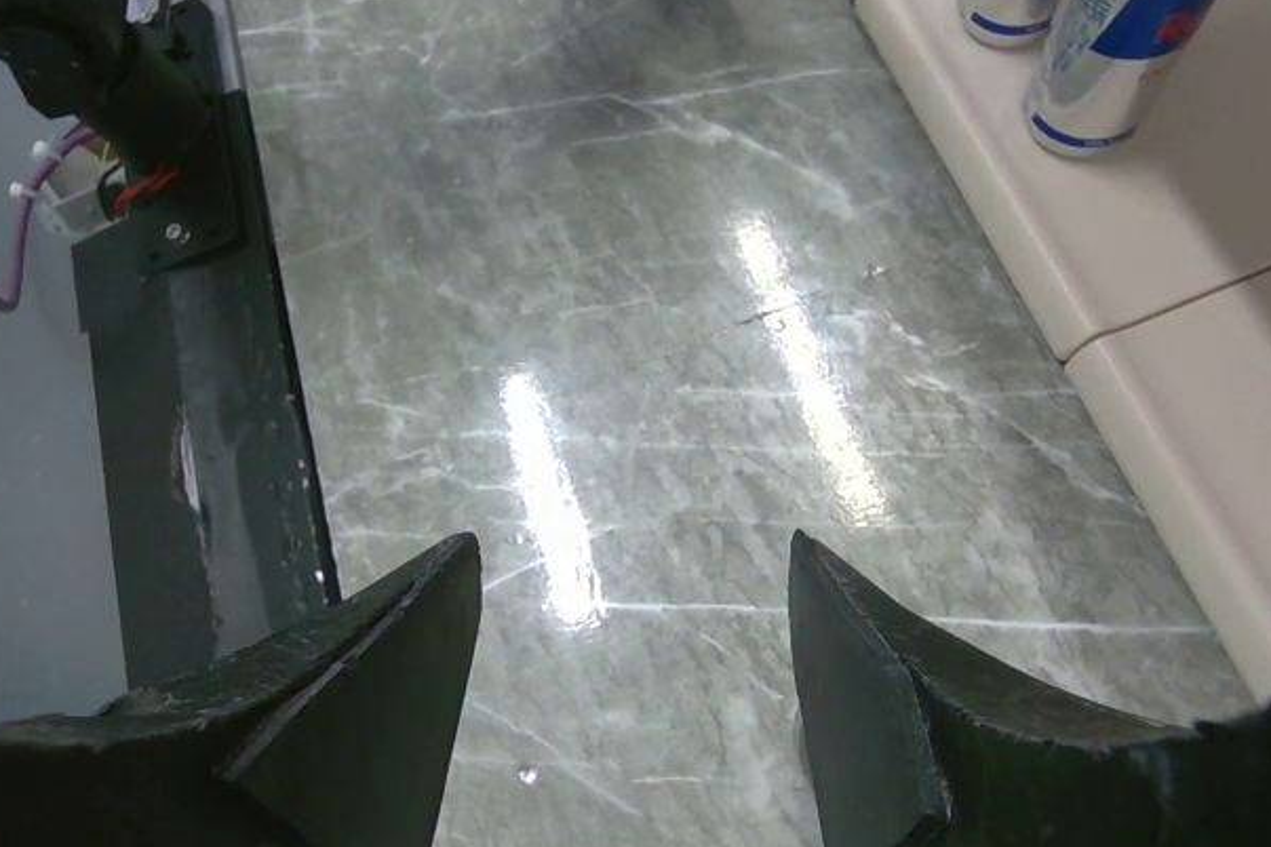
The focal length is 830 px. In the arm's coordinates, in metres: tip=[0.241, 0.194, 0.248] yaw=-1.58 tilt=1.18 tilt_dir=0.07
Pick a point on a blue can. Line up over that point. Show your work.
Blue can: at (1128, 17)
Going straight down, the gripper lands at: (750, 648)
Error right in the picture ≈ 0.157 m
Error up in the picture ≈ 0.216 m
Picture right, in the arm's axes = (cos(yaw), sin(yaw)) = (cos(-1.58), sin(-1.58)) = (-0.009, -1.000)
Picture up, in the arm's axes = (-sin(yaw), cos(yaw)) = (1.000, -0.009)
Move = error right × picture right + error up × picture up = 0.157 × (-0.009, -1.000) + 0.216 × (1.000, -0.009) = (0.215, -0.159) m
New position = tip + move = (0.241, 0.194) + (0.215, -0.159) = (0.456, 0.035) m
Length of the move = √(0.215² + (-0.159)²) = 0.267 m
Lined up to begin with (within 0.02 m)? 0.267 ≥ 0.02, so no
